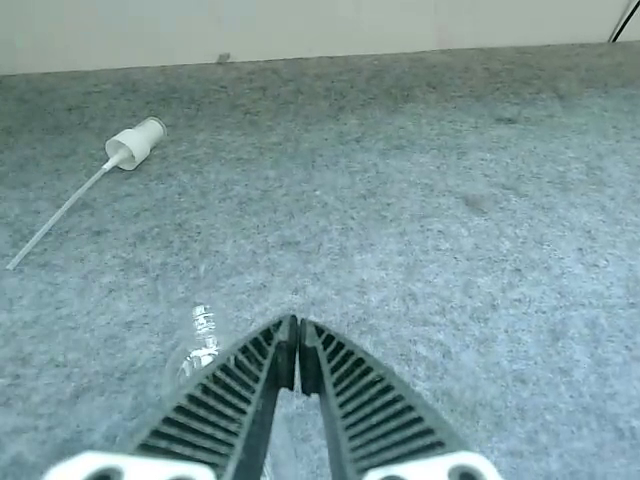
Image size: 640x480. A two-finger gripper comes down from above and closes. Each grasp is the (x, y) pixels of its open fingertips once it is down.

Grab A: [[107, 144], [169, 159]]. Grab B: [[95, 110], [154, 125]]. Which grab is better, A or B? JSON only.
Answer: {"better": "A", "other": "finger_hits_object"}

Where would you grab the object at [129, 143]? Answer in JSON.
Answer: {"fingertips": [[96, 143], [167, 172]]}

